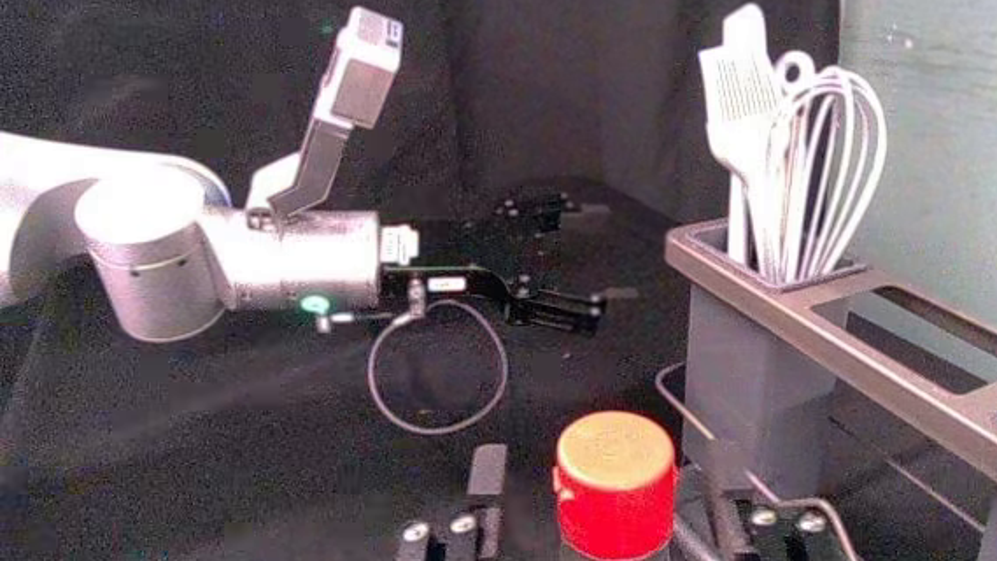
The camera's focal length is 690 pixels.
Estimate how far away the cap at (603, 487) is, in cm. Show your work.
Real size ≈ 2.5 cm
Edge pixels: (554, 487), (673, 487)
Apparent size = 673 - 554 = 119 px
Distance = focal length · real size / apparent size = 690 · 2.5 / 119 = 14.5 cm
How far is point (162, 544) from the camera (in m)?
0.356
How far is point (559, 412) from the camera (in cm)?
45.5
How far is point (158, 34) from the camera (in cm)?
68.8
